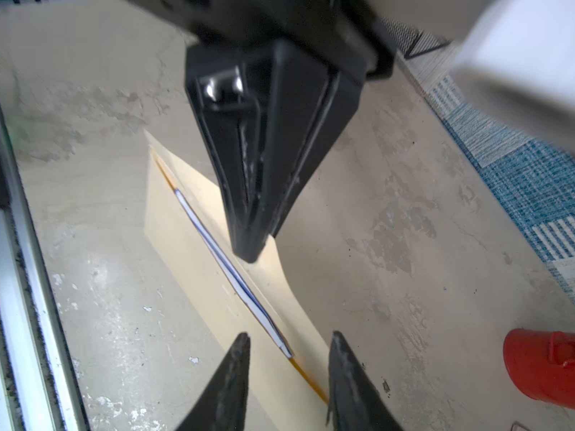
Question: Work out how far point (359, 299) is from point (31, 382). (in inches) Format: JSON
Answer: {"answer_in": 15.5}

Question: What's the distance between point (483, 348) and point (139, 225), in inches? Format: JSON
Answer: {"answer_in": 21.5}

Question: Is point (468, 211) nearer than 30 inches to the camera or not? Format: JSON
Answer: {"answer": true}

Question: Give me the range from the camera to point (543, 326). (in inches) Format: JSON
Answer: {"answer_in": 16.4}

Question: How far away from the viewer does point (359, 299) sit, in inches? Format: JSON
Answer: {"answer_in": 14.3}

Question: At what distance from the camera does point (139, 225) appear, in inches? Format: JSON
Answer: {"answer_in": 13.0}

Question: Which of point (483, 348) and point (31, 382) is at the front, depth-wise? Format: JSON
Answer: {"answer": "point (31, 382)"}

